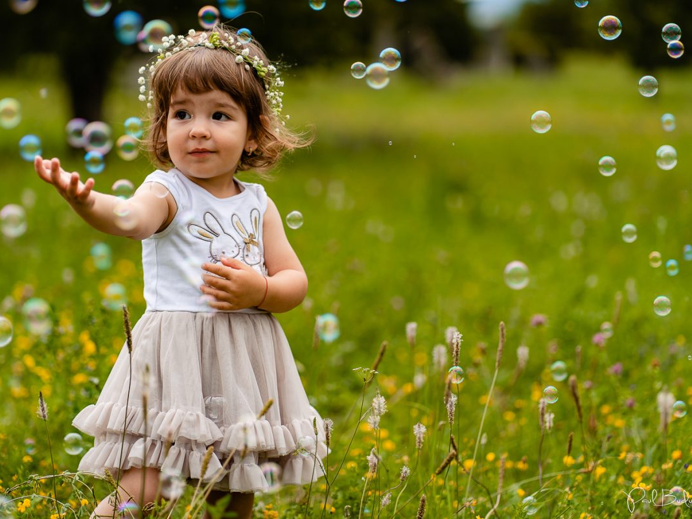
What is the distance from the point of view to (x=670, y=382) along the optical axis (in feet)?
14.7

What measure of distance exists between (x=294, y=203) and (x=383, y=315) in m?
4.00

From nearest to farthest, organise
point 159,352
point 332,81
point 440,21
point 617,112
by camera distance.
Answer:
point 159,352
point 617,112
point 332,81
point 440,21

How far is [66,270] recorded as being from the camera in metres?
5.82

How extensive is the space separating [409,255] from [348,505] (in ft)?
14.3

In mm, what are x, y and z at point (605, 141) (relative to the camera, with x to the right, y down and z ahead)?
(4755, -2161, 16233)

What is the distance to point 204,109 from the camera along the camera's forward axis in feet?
9.03

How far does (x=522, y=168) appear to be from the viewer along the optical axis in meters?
13.6

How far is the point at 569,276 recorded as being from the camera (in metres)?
6.66

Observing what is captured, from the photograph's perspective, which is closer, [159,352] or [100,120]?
[159,352]

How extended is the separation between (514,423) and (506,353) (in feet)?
3.12

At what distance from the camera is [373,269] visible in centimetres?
653

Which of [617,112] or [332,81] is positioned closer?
[617,112]

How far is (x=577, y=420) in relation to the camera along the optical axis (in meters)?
4.20

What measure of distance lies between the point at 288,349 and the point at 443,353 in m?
0.69

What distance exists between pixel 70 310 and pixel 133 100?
66.2 feet

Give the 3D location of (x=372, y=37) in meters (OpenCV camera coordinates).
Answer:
(1.19, -9.80, 39.05)

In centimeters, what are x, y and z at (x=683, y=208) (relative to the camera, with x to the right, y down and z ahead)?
(354, -54, 928)

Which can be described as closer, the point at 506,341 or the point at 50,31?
the point at 506,341

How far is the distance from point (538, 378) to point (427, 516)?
2051 millimetres

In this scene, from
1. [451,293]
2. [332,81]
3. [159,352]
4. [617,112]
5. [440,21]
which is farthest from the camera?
[440,21]

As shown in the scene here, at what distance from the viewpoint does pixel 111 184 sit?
9664mm

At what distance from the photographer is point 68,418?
3594mm
